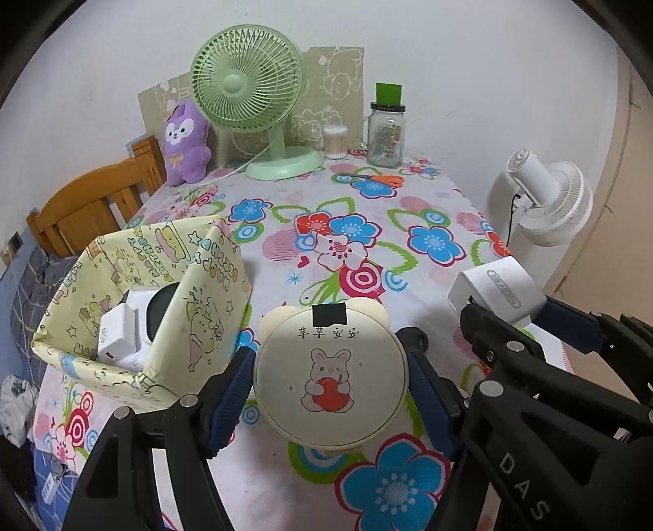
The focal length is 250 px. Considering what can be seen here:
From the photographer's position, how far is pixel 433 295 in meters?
0.251

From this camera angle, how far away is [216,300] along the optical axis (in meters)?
0.178

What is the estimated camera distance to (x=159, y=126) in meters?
0.464

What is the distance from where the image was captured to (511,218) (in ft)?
1.833

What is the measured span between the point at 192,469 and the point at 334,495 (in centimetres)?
14.2

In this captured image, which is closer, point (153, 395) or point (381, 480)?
point (153, 395)

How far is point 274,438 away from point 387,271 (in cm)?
20.5

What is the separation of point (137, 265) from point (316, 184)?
33.0cm

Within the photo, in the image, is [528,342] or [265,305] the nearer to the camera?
[528,342]

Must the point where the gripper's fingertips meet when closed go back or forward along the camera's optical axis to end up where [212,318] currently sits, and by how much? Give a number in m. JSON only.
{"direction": "forward", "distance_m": 0.041}

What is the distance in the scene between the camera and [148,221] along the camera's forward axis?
1.314 ft

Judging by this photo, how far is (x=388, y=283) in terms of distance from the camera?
0.264 metres

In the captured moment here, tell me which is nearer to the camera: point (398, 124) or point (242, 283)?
point (242, 283)

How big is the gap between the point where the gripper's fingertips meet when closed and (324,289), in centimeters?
13.6

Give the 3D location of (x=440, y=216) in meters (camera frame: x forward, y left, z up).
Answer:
(0.355, -0.175, 0.108)

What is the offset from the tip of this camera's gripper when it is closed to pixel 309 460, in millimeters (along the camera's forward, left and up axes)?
(21, 14, -94)

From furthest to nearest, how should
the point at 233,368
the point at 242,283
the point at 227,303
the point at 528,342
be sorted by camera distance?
the point at 242,283 → the point at 227,303 → the point at 233,368 → the point at 528,342

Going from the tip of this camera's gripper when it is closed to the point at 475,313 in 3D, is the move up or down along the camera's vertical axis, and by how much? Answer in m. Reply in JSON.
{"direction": "up", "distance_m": 0.022}

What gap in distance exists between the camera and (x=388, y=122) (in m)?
0.413

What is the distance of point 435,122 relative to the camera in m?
0.519

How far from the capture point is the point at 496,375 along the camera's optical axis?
63mm

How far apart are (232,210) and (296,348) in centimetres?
34.6

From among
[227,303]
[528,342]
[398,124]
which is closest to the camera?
[528,342]

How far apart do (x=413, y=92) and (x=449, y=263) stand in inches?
19.39

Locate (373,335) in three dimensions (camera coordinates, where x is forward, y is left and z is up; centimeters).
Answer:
(12.1, -2.2, -2.4)

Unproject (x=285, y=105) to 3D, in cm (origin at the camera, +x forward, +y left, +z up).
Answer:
(34.1, 7.3, 30.3)
